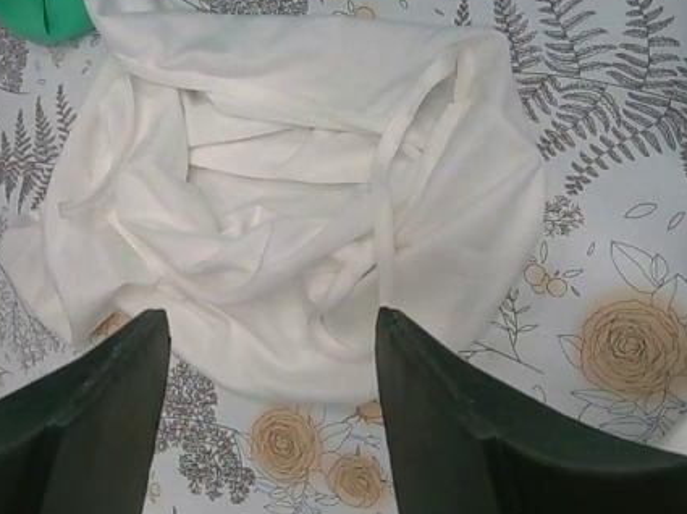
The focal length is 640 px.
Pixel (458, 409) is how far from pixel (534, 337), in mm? 215 millimeters
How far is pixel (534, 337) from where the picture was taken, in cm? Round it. 29 centimeters
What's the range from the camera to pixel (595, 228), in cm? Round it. 28 centimeters
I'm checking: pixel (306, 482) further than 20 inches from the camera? No
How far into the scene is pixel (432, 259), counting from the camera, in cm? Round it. 27 centimeters
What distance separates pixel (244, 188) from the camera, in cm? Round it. 34 centimeters
